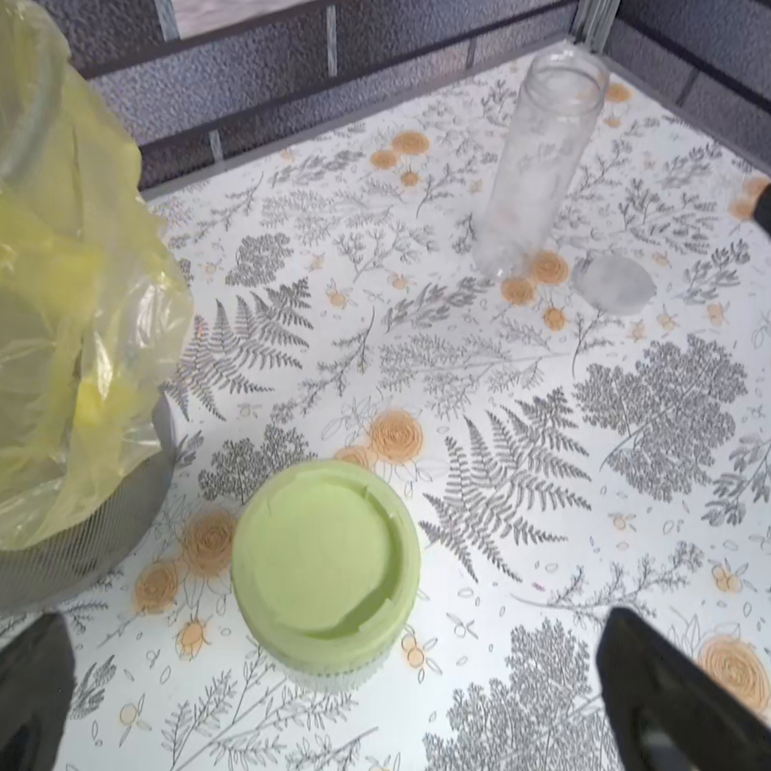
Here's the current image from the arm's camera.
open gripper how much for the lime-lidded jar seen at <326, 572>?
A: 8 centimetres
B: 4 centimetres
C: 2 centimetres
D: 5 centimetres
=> A: 8 centimetres
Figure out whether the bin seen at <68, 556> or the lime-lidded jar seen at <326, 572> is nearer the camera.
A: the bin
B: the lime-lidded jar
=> B: the lime-lidded jar
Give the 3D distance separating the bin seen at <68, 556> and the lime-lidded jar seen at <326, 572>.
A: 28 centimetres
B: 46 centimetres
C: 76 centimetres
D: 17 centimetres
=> D: 17 centimetres
